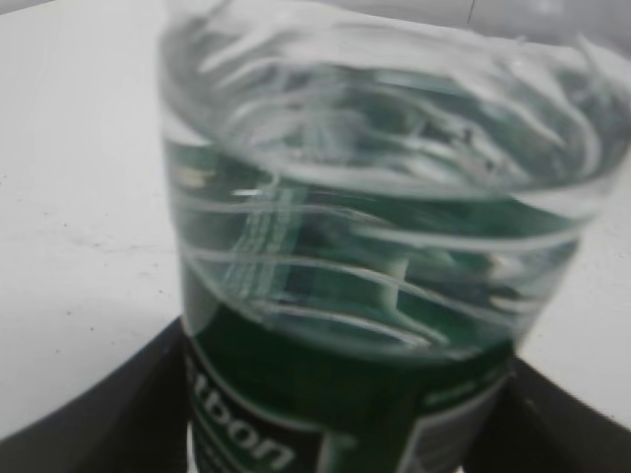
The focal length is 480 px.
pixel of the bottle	<374, 245>
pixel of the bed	No bed in view.
